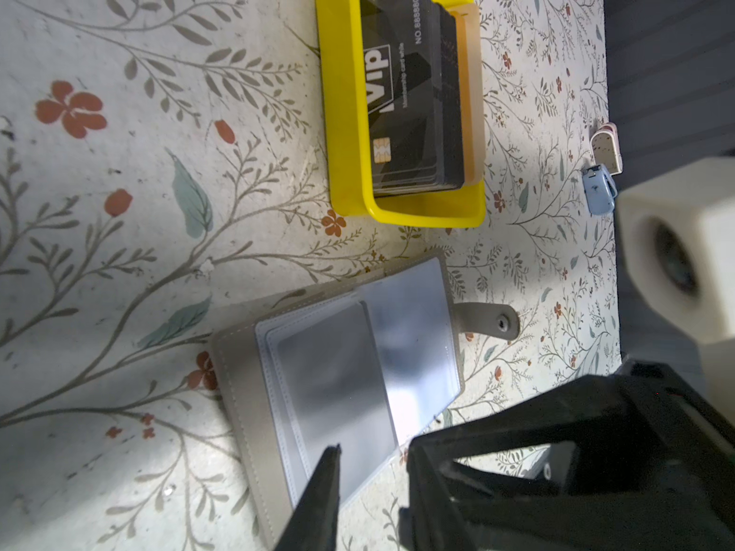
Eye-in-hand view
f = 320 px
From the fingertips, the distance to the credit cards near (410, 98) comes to 0.151m.
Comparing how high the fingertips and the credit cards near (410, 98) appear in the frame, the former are lower.
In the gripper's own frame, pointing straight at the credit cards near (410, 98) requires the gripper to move up.
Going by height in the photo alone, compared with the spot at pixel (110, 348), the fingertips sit lower.
